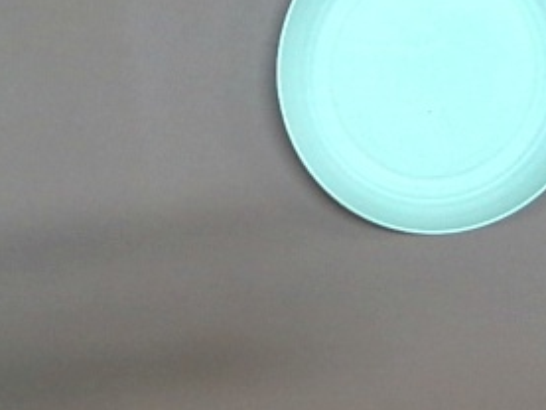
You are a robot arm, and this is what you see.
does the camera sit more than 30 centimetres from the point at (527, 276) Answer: yes
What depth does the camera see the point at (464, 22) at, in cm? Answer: ~54.9 centimetres
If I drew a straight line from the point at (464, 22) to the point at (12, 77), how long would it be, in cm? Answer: ~32.6 centimetres
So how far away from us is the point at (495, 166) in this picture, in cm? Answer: ~55.8 centimetres
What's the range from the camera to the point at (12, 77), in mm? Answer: ~574 millimetres
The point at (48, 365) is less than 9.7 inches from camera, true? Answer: no
